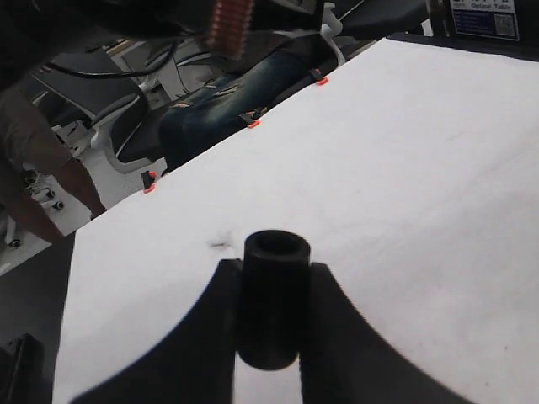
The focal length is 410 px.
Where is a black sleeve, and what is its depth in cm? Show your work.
Pixel: (275, 279)
Endpoints: (265, 369), (281, 231)
Apparent span = √((281 - 265)² + (369 - 231)²) = 139 px
Actual span ≈ 3.5 cm
Distance = focal length · actual span / apparent span = 410 · 3.5 / 139 = 10.3 cm
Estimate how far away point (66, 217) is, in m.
2.616
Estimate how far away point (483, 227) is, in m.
0.314
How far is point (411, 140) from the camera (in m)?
0.442
